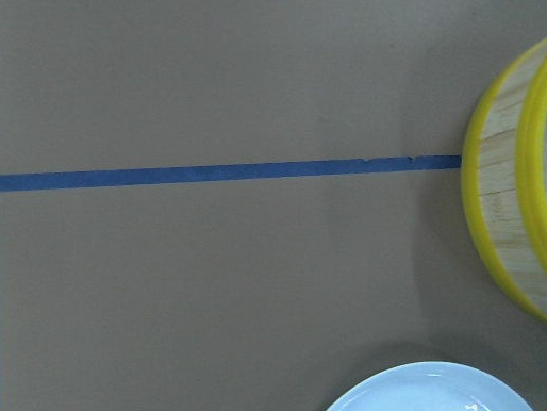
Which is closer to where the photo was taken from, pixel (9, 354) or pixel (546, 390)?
pixel (9, 354)
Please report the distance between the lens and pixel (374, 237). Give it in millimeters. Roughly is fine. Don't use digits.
three hundred sixteen millimetres
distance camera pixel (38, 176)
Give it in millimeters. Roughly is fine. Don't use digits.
two hundred eighty-five millimetres
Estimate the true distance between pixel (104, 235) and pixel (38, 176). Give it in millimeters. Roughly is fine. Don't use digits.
fifty-one millimetres
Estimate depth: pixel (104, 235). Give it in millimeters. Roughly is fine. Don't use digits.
two hundred ninety millimetres
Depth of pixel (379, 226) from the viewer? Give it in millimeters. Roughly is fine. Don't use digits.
three hundred seventeen millimetres
